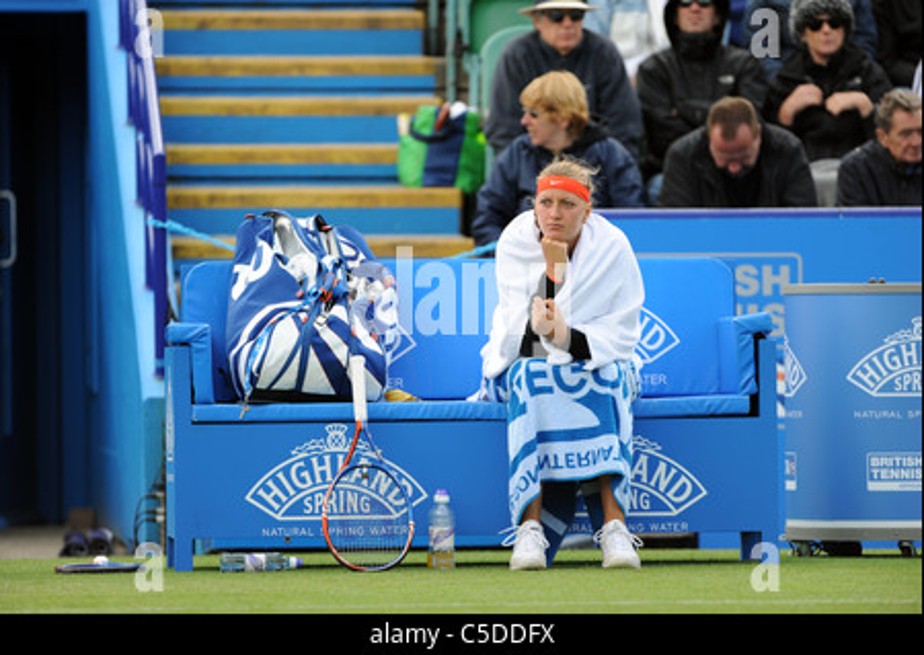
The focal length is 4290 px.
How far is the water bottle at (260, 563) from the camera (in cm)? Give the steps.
Edge pixels: (219, 563), (302, 561)
Actual size ≈ 28.7 cm
Size in pixels = √((302 − 219)² + (563 − 561)²) = 83 px
Distance = focal length × actual size ÷ size in pixels = 4290 × 28.7 ÷ 83 = 1483.4 cm
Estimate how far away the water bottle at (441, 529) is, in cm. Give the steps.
Edge pixels: (441, 489), (441, 569)
Actual size ≈ 27.6 cm
Size in pixels = 569 − 489 = 80 px
Distance = focal length × actual size ÷ size in pixels = 4290 × 27.6 ÷ 80 = 1480.0 cm
